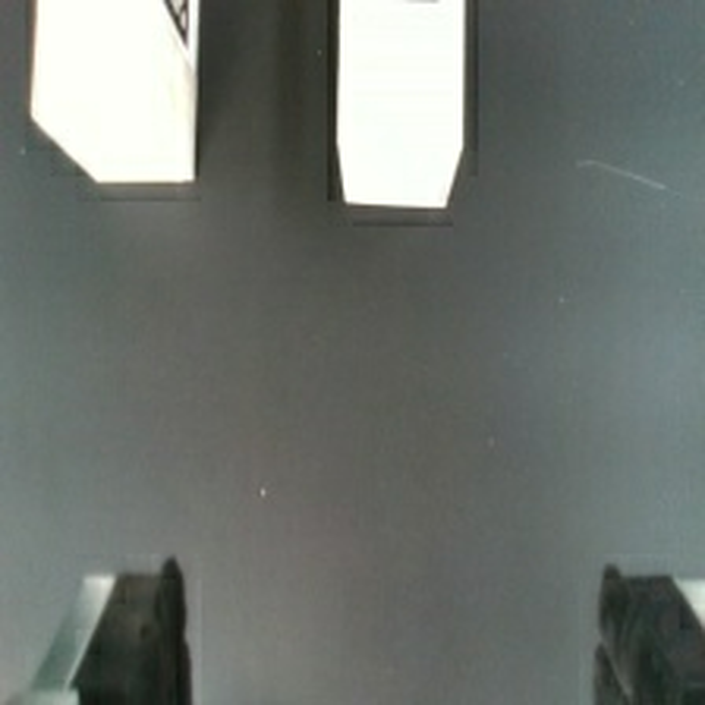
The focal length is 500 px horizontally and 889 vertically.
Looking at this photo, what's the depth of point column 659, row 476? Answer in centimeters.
Estimated at 14.3 centimeters.
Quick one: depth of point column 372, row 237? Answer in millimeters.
Point column 372, row 237 sits about 151 millimeters away.
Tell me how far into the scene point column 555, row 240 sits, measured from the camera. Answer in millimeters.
Around 148 millimeters.
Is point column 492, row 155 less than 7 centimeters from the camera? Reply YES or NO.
NO
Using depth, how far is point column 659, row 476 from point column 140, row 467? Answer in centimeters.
~15.1 centimeters
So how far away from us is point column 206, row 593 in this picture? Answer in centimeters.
I'd say 14.6 centimeters.
